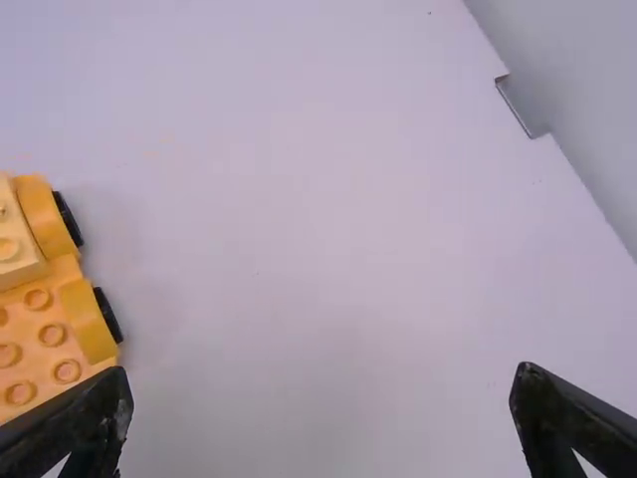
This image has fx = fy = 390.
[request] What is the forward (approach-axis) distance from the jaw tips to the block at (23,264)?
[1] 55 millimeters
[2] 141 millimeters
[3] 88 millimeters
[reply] [1] 55 millimeters
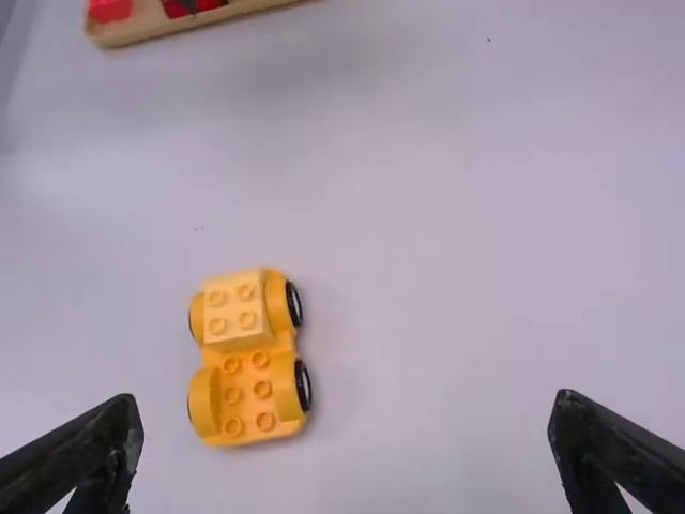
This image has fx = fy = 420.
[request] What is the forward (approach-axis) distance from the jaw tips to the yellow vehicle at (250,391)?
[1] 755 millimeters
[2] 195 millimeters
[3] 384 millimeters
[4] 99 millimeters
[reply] [4] 99 millimeters
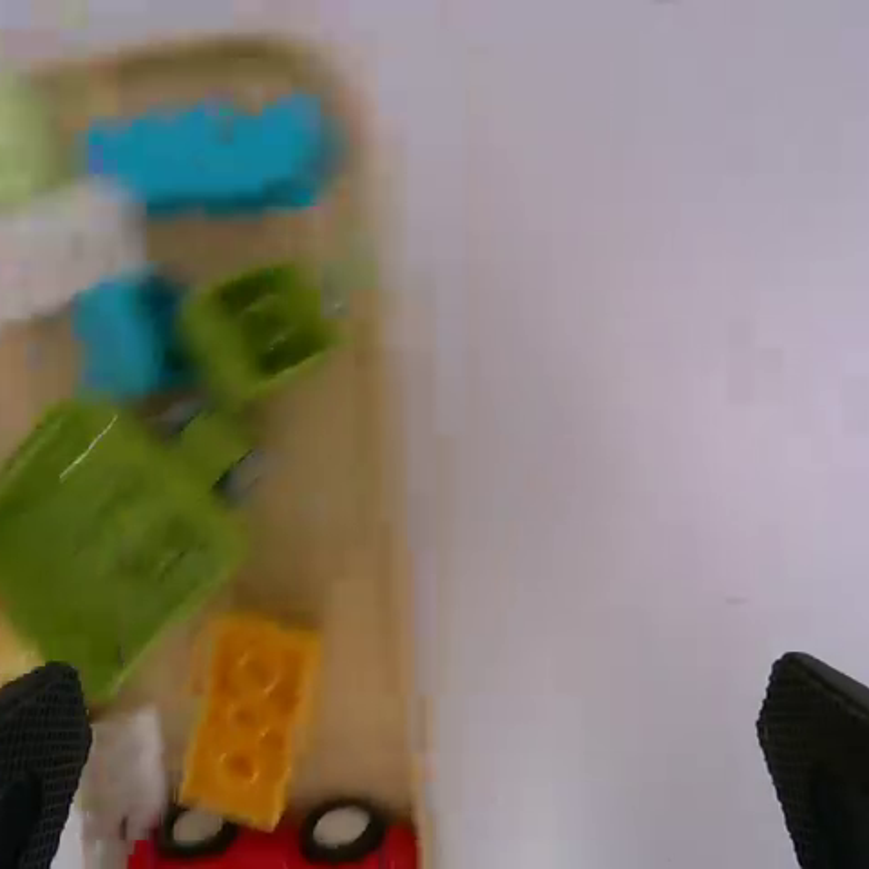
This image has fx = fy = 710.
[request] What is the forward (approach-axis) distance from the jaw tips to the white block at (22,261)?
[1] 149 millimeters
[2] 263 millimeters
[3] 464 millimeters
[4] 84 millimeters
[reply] [1] 149 millimeters
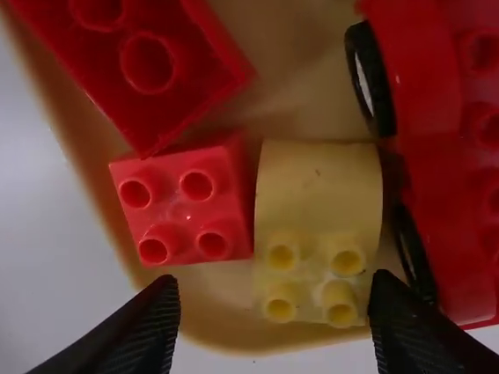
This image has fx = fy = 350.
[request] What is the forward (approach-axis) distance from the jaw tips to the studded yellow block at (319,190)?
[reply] 9 millimeters
